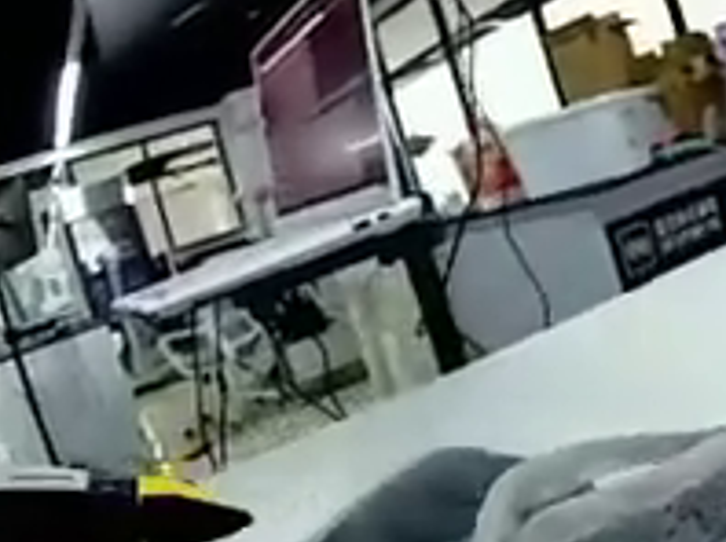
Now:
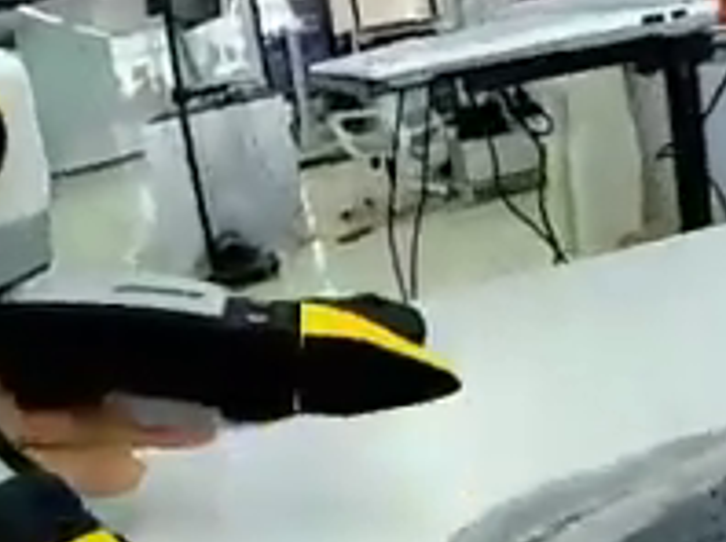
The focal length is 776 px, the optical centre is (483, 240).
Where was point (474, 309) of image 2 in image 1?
[269, 473]
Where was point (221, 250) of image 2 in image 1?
hidden
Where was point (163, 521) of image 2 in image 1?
out of view
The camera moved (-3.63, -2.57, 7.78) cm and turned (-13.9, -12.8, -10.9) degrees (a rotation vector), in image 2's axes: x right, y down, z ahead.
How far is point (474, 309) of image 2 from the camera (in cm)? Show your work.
Match in image 1: (269, 473)
Lens distortion: too large to triangulate
Estimated depth ≈ 42.4 cm
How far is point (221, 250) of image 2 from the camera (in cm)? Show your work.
Match in image 1: hidden, so can't triangulate
Estimated depth ≈ 362.4 cm
